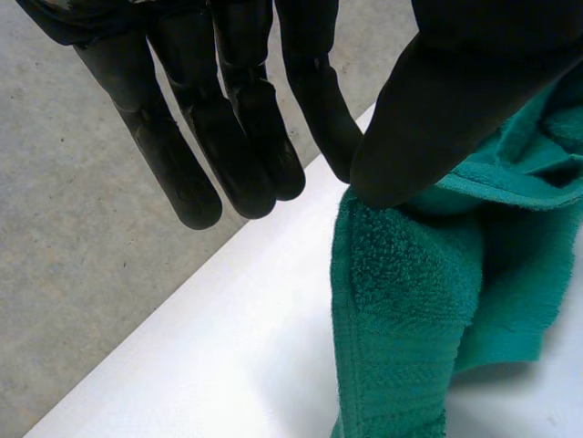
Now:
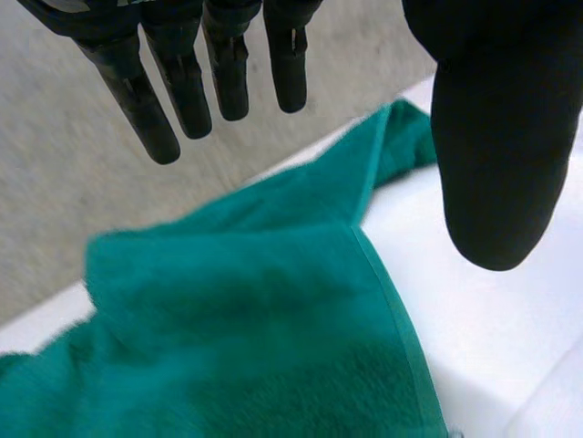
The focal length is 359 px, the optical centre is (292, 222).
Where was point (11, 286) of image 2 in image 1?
[83, 345]
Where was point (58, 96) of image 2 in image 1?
[88, 184]
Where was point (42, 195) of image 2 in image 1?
[91, 267]
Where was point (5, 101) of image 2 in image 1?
[49, 200]
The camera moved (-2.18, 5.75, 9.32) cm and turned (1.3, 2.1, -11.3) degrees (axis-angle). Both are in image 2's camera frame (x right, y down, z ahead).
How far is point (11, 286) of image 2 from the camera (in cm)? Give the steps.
Match in image 1: (83, 345)
Lens distortion: small
Without the rotation = (83, 345) rotated by (-1.3, -2.1, 11.3) degrees = (42, 311)
Parallax in x = 42 − 11 = 31 px
Pixels from centre = 42 − 292 = -250 px
Depth = (focal length × move right − pixels from centre × move ahead) ÷ parallax = (359 × (-2.18) − (-250) × 9.32) ÷ 31 = (-782.62 − (-2330)) ÷ 31 = 1547.38 ÷ 31 = 49.9 cm
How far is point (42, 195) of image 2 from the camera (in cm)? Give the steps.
Match in image 1: (91, 267)
Lens distortion: small
Without the rotation = (91, 267) rotated by (-1.3, -2.1, 11.3) degrees = (67, 234)
Parallax in y = 234 − 195 = 39 px
Pixels from centre = 234 − 222 = 12 px
Depth = (focal length × move down − pixels from centre × move ahead) ÷ parallax = (359 × 5.75 − 12 × 9.32) ÷ 39 = (2064.25 − 111.84) ÷ 39 = 1952.41 ÷ 39 = 50.1 cm
